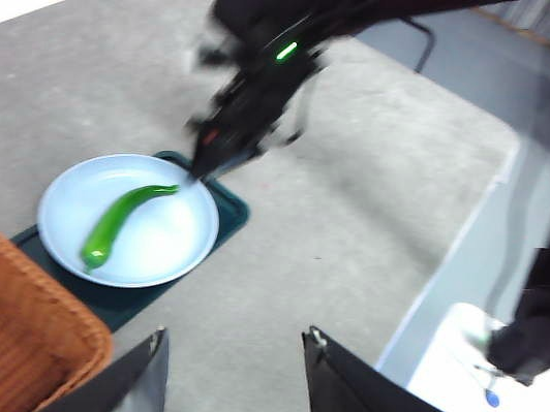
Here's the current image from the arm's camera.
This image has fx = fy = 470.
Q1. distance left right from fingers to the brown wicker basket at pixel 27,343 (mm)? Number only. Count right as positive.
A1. -203

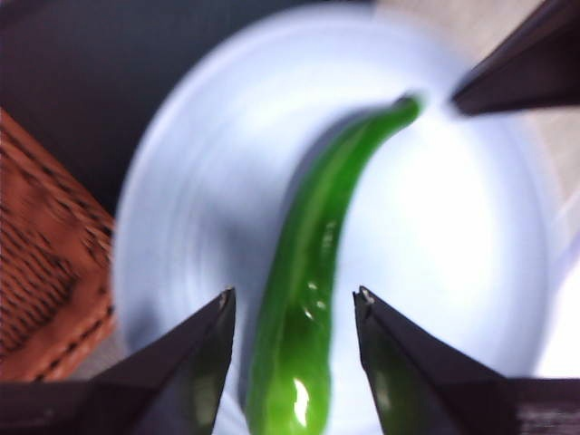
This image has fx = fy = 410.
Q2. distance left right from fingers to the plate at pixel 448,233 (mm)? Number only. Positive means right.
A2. 83

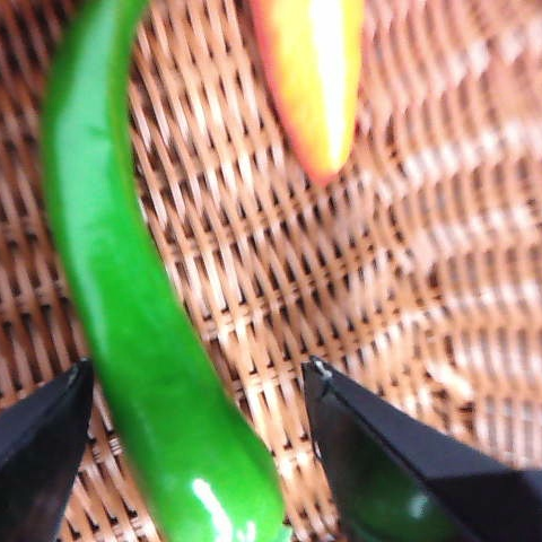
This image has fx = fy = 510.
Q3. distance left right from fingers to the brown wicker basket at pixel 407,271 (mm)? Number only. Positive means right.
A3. 62

